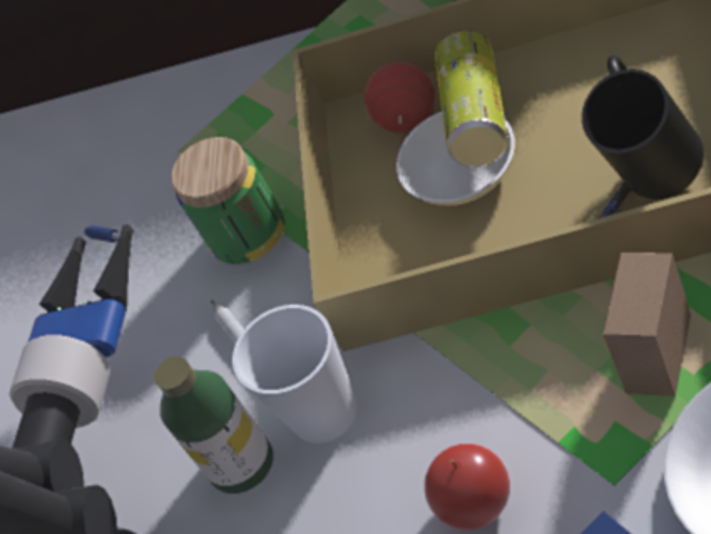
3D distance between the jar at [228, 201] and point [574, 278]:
0.3 metres
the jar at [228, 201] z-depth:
1.5 metres
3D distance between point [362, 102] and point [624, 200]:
0.3 metres
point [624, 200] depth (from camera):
1.5 metres
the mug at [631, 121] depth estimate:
1.5 metres
